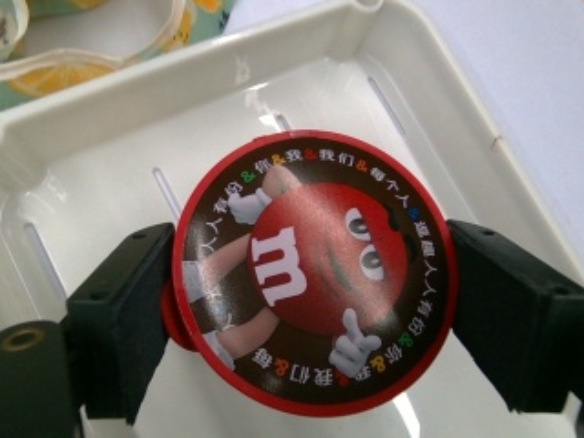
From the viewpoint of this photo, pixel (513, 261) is 79 mm away.
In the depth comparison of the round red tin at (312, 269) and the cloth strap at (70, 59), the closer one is the round red tin.
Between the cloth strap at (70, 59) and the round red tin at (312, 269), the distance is 124 mm.
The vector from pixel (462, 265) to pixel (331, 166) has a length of 37 mm.
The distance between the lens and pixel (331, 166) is 94 mm.
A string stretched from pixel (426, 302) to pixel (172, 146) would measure 131 mm.
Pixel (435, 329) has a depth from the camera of 89 mm.
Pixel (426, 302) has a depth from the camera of 90 mm.
